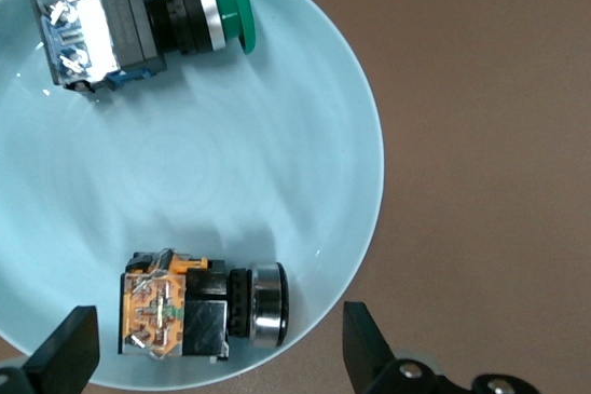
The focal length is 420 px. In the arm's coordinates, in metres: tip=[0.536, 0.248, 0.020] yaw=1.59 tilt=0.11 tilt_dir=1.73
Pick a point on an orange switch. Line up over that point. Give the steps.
Orange switch: pixel (191, 307)
Where the gripper would land: (222, 310)
Offset right in the image ≈ -0.013 m
Offset up in the image ≈ 0.002 m
Image right, in the arm's axes = (cos(yaw), sin(yaw)) = (cos(1.59), sin(1.59)) = (-0.019, 1.000)
Image up, in the arm's axes = (-sin(yaw), cos(yaw)) = (-1.000, -0.019)
Move = offset right * image right + offset up * image up = -0.013 * (-0.019, 1.000) + 0.002 * (-1.000, -0.019) = (-0.002, -0.013) m
Target = tip + move = (0.536, 0.248) + (-0.002, -0.013) = (0.534, 0.235) m
Length of the move = sqrt((-0.002)^2 + (-0.013)^2) = 0.013 m
Already lined up (within 0.02 m)? 0.013 < 0.02, so yes
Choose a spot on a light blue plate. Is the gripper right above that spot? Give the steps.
Light blue plate: pixel (225, 171)
Where the gripper would land: (222, 310)
Offset right in the image ≈ 0.004 m
Offset up in the image ≈ 0.053 m
Image right, in the arm's axes = (cos(yaw), sin(yaw)) = (cos(1.59), sin(1.59)) = (-0.019, 1.000)
Image up, in the arm's axes = (-sin(yaw), cos(yaw)) = (-1.000, -0.019)
Move = offset right * image right + offset up * image up = 0.004 * (-0.019, 1.000) + 0.053 * (-1.000, -0.019) = (-0.053, 0.003) m
Target = tip + move = (0.536, 0.248) + (-0.053, 0.003) = (0.483, 0.251) m
Length of the move = sqrt((-0.053)^2 + 0.003^2) = 0.053 m
Lined up (within 0.02 m)? 0.053 >= 0.02, so no
